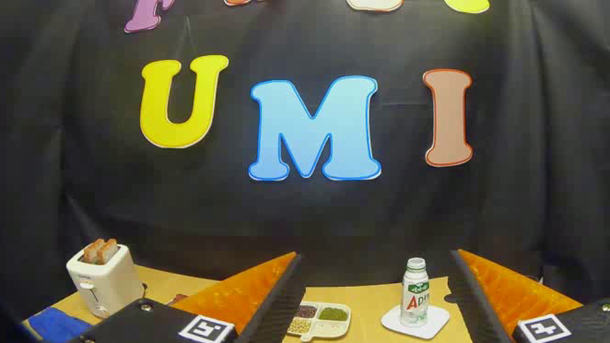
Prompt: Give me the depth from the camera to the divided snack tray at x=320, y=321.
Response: 58.5 centimeters

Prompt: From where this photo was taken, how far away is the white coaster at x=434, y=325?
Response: 51.9 centimeters

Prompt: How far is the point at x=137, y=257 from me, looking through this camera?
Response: 82.8 centimeters

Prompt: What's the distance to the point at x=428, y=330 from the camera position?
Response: 50.4 centimeters

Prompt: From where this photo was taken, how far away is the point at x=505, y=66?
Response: 72.5 centimeters

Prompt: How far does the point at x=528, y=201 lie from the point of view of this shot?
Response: 72.8 centimeters

